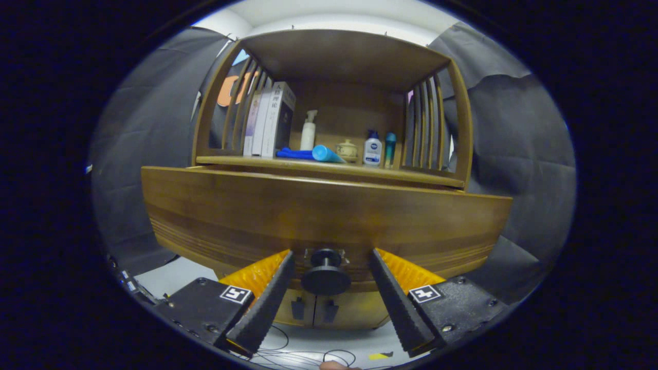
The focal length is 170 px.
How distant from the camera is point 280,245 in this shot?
0.136 meters

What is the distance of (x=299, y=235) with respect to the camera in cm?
13.5

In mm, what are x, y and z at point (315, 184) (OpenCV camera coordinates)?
(-14, -3, 126)

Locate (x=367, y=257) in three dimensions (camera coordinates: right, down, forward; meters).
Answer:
(0.032, 0.077, 0.142)

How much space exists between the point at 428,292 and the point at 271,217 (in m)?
0.132

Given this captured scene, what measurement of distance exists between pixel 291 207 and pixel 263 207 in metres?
0.025

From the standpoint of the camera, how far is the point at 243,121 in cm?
40.2

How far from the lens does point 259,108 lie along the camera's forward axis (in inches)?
15.70

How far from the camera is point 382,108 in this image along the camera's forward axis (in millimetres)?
557

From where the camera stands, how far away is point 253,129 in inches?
16.33

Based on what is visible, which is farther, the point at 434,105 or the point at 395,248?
the point at 434,105

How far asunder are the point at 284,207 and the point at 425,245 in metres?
0.146

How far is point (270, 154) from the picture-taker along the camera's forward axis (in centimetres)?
43.2

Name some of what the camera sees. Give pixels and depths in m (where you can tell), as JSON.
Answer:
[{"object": "blue tube", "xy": [326, 153], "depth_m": 0.311}, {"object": "drawer", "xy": [318, 216], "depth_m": 0.132}, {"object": "round knob", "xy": [325, 272]}]

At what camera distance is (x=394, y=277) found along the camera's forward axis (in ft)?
0.303

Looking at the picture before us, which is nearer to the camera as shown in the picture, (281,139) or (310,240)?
(310,240)

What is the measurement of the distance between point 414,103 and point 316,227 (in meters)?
0.586

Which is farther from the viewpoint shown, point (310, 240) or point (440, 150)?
point (440, 150)
